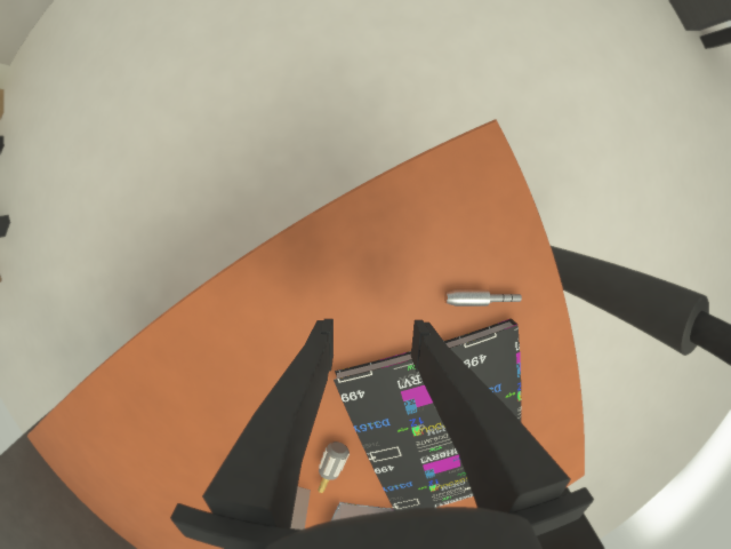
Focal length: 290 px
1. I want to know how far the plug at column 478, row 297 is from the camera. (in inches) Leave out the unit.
8
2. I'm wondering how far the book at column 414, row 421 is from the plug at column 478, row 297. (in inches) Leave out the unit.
5
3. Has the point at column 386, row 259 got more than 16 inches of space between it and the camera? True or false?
false
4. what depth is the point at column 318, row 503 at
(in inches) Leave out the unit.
11
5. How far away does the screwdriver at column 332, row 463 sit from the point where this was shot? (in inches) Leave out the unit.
9
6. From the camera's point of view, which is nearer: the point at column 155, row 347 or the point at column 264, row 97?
point at column 155, row 347
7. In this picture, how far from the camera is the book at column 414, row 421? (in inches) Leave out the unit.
9
